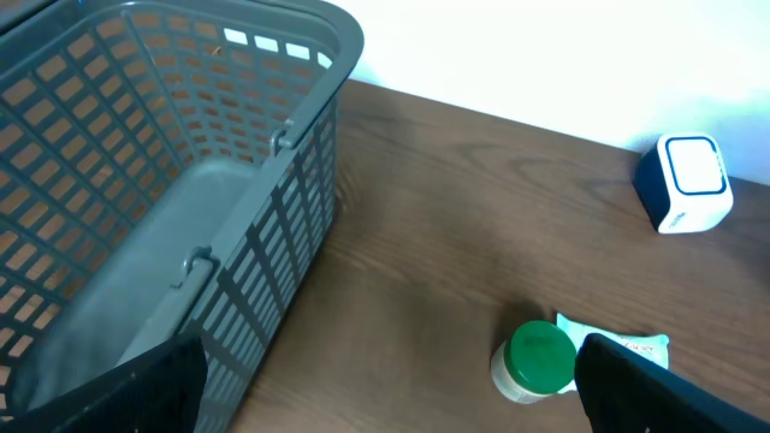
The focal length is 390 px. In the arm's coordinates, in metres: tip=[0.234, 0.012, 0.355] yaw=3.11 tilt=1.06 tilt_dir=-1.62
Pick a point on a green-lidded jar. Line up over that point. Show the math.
Green-lidded jar: pixel (533, 360)
Spot straight below the gripper: below the picture
Error right in the picture ≈ 0.153 m
Error up in the picture ≈ 0.072 m
Picture right, in the arm's axes = (cos(yaw), sin(yaw)) = (cos(3.11), sin(3.11)) = (-1.000, 0.032)
Picture up, in the arm's axes = (-sin(yaw), cos(yaw)) = (-0.032, -1.000)
Move = error right × picture right + error up × picture up = 0.153 × (-1.000, 0.032) + 0.072 × (-0.032, -1.000) = (-0.155, -0.067) m
Target = tip + move = (0.234, 0.012) + (-0.155, -0.067) = (0.079, -0.055) m
Distance to move = √((-0.155)² + (-0.067)²) = 0.169 m
Already lined up (within 0.02 m)? 0.169 ≥ 0.02, so no
